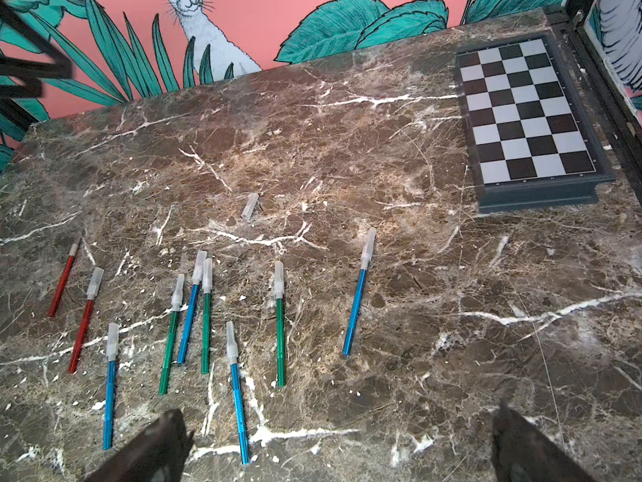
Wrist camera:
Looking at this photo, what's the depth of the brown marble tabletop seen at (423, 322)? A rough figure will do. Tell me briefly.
32 cm, roughly.
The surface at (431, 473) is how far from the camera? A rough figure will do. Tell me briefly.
Looks like 26 cm.
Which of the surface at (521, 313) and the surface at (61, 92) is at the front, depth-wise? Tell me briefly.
Pretty sure it's the surface at (521, 313).
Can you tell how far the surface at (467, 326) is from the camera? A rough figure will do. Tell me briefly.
The surface at (467, 326) sits about 31 cm away.
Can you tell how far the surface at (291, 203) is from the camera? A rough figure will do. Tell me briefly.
Its depth is about 45 cm.
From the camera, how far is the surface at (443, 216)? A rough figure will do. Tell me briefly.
It's about 37 cm away.
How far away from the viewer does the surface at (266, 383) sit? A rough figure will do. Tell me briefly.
It's 34 cm away.
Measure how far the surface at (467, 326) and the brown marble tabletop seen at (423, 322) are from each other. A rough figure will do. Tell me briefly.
Close to 4 cm.
